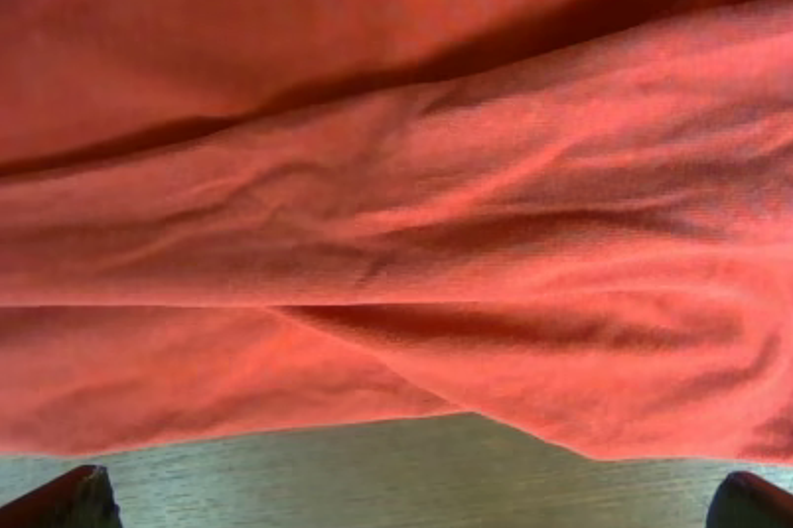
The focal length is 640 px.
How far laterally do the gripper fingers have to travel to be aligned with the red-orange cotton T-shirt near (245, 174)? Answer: My estimate is 5.1 cm left.
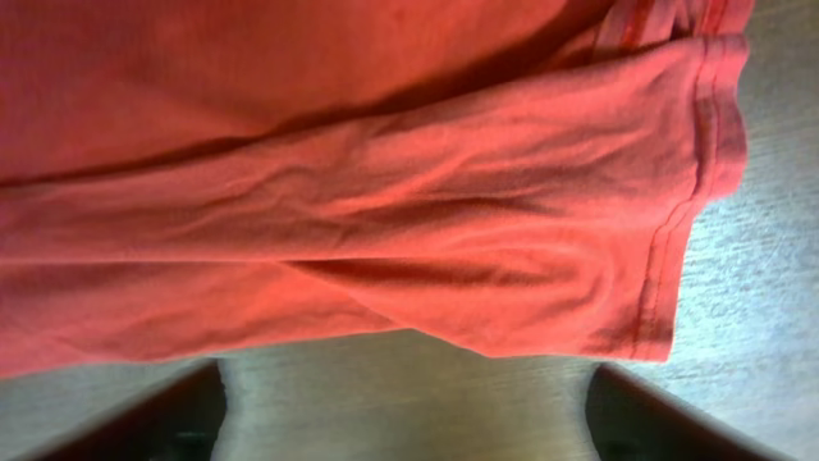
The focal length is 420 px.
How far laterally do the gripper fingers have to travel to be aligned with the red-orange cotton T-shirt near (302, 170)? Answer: My estimate is 4.8 cm left.
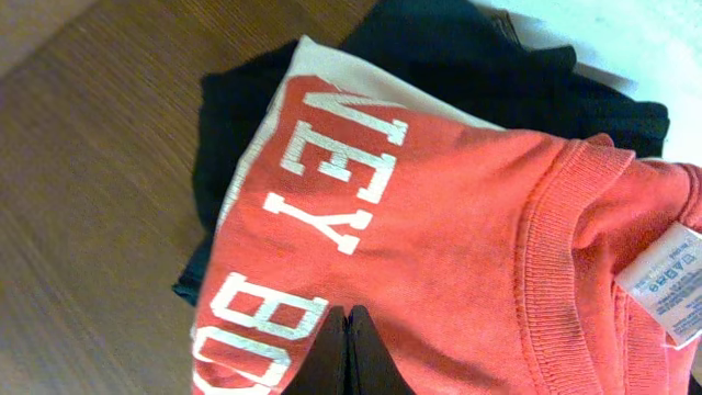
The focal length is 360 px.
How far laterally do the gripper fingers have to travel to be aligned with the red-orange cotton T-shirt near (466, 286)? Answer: My estimate is 6.3 cm right.
